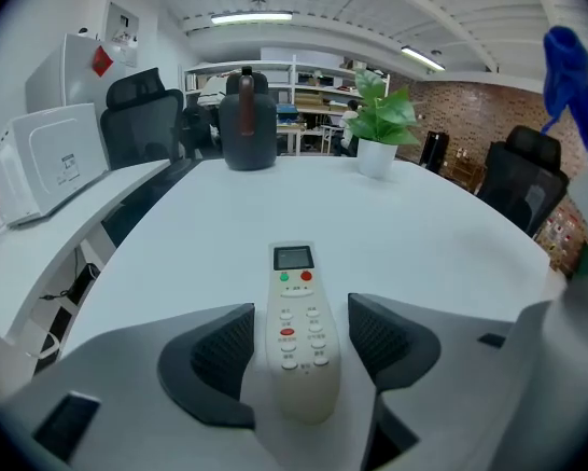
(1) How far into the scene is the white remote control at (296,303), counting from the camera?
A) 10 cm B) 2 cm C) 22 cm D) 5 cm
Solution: A
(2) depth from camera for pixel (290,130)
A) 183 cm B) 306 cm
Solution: A
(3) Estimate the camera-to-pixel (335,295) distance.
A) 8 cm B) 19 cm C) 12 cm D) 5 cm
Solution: C
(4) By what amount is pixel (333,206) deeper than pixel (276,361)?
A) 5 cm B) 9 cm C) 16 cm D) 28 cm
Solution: C
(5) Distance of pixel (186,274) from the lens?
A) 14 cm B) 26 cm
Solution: A
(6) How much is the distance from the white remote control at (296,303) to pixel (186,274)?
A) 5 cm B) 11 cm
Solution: B
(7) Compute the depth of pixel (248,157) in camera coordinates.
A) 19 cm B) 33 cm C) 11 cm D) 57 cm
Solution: B
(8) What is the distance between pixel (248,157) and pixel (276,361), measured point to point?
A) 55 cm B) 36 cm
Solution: B
